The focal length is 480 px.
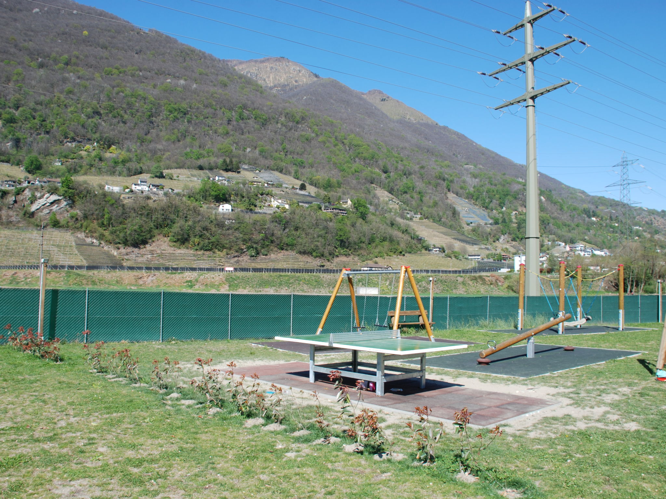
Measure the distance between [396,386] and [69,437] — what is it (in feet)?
18.5

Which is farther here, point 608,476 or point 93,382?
point 93,382

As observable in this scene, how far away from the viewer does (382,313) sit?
20344mm

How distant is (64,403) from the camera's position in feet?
22.4

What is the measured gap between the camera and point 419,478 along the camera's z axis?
14.7 feet

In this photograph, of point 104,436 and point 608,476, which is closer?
point 608,476

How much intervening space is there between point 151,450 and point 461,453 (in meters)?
3.18

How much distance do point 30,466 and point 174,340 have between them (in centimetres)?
1123

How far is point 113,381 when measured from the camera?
853 centimetres

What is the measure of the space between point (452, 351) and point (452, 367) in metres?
3.25

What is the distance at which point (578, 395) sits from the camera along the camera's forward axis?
8352 mm

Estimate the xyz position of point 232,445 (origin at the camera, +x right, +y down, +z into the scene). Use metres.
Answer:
(-1.10, 2.15, 5.30)

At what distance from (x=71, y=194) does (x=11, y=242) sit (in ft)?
67.6

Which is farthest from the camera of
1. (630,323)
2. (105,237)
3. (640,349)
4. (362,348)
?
(105,237)

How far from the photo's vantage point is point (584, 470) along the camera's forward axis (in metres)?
4.70

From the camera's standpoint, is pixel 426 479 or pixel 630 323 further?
pixel 630 323

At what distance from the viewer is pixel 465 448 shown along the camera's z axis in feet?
17.6

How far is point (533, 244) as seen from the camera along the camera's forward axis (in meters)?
28.4

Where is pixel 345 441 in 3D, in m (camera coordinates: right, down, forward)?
(0.14, 2.20, 5.53)

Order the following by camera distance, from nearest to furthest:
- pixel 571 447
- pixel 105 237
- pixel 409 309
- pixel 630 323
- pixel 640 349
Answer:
pixel 571 447 → pixel 640 349 → pixel 409 309 → pixel 630 323 → pixel 105 237

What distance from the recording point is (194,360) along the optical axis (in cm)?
1179

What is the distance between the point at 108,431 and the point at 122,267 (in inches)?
2271

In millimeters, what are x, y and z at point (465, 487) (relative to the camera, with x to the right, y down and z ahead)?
(1180, 2115, 4297)
